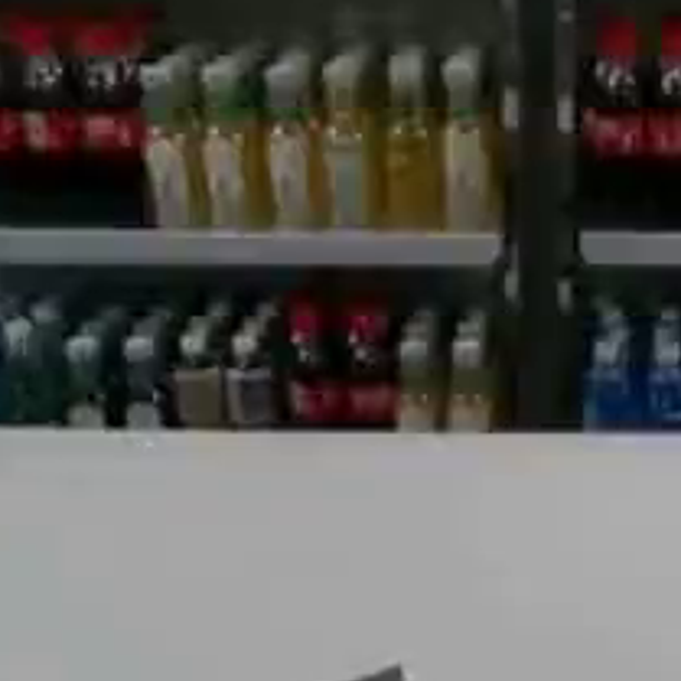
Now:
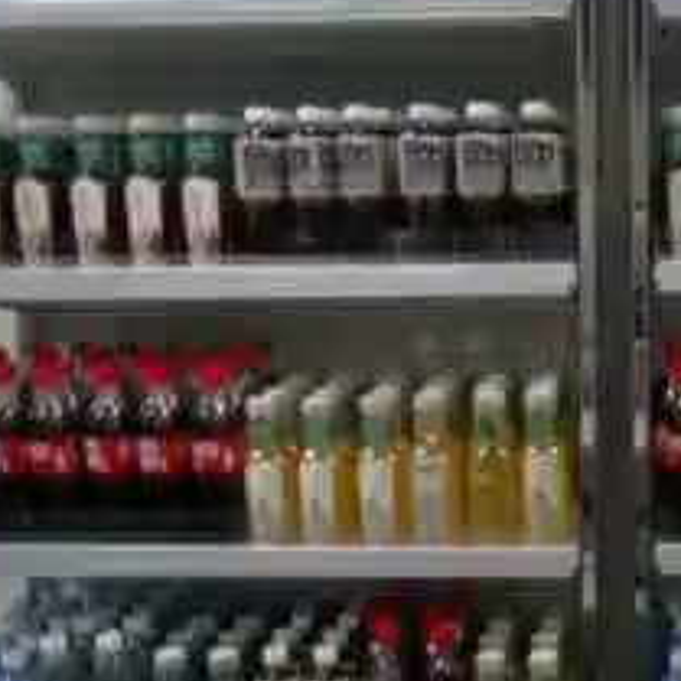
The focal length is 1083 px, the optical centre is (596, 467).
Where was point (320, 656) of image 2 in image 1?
[240, 345]
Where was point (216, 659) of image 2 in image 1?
[131, 348]
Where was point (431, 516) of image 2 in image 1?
[347, 201]
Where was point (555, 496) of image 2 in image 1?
[477, 181]
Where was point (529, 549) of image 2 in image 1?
[449, 236]
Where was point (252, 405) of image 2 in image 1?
[146, 75]
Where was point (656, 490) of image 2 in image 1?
[581, 177]
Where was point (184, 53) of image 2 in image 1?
out of view
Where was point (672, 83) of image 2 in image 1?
out of view
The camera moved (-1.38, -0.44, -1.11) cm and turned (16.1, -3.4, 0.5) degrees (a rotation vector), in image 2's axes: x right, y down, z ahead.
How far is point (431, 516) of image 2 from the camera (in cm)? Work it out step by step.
In image 1: (347, 201)
Lens distortion: small
Corrected for the turn = (347, 201) rotated by (-16.1, 3.4, -0.5) degrees = (419, 514)
Disparity in x = 419 - 431 = -12 px
Pixels from centre = 419 - 596 = -177 px
Depth = (focal length * move right - pixels from centre * move ahead) / disparity = (1083 * (-1.38) - (-177) * (-1.11)) / (-12) = (-1494.54 - 196.47) / (-12) = -1691.01 / (-12) = 140.9 cm
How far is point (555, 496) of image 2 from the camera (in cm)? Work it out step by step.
In image 1: (477, 181)
Lens distortion: small
Corrected for the turn = (477, 181) rotated by (-16.1, 3.4, -0.5) degrees = (544, 493)
Disparity in x = 544 - 555 = -11 px
Pixels from centre = 544 - 596 = -52 px
Depth = (focal length * move right - pixels from centre * move ahead) / disparity = (1083 * (-1.38) - (-52) * (-1.11)) / (-11) = (-1494.54 - 57.72) / (-11) = -1552.26 / (-11) = 141.1 cm
